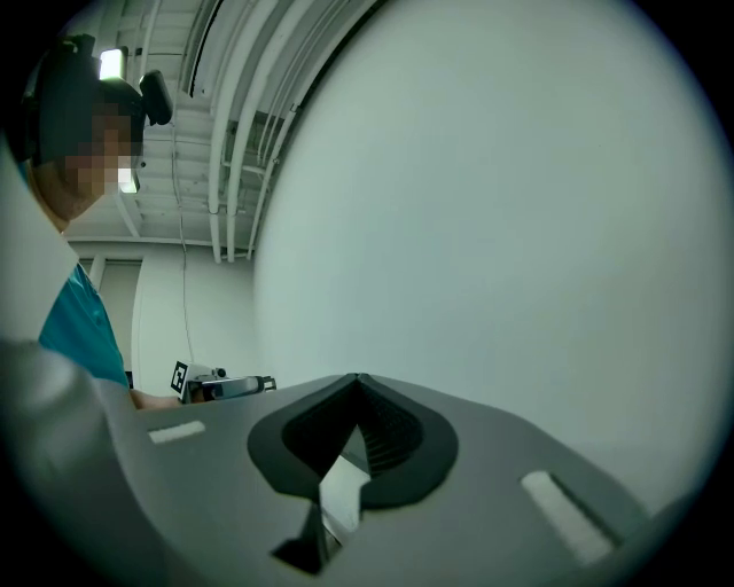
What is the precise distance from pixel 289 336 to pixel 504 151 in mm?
749

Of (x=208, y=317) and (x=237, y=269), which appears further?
(x=237, y=269)

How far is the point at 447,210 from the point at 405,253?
7.6cm

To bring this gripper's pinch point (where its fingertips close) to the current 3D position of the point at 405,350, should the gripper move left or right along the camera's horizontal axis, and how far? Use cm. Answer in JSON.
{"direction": "right", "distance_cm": 6.0}

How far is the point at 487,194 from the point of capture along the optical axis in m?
0.142

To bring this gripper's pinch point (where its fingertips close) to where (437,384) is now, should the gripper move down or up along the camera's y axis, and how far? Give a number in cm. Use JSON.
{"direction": "down", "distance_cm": 5.9}

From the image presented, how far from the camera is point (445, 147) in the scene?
0.172 meters

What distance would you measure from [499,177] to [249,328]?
2.370m

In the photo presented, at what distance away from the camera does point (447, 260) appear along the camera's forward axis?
180mm

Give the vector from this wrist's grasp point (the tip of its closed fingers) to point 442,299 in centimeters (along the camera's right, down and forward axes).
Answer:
(9.3, -4.2, 7.8)

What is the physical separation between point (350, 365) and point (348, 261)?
19.9 cm

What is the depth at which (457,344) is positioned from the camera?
0.168 meters

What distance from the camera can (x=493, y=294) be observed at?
0.143 m

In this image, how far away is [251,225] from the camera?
1875mm

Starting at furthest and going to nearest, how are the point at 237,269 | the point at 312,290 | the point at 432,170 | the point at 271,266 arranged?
the point at 237,269 > the point at 271,266 > the point at 312,290 > the point at 432,170

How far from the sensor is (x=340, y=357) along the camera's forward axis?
13.58 inches

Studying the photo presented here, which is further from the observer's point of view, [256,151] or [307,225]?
[256,151]

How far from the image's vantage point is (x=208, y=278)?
176.1cm

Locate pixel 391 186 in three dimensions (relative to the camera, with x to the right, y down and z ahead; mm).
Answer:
(40, -161, 243)

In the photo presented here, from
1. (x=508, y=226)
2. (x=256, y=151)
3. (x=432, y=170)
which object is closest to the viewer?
(x=508, y=226)

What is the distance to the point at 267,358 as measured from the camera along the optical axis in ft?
3.635

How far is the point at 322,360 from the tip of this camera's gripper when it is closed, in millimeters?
339

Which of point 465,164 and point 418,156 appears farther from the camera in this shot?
point 418,156

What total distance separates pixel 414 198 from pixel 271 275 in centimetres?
97.9

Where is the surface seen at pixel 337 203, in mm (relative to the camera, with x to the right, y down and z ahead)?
(-63, -197, 366)

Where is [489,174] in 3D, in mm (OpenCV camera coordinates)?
(129, -121, 138)

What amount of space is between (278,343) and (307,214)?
2.102ft
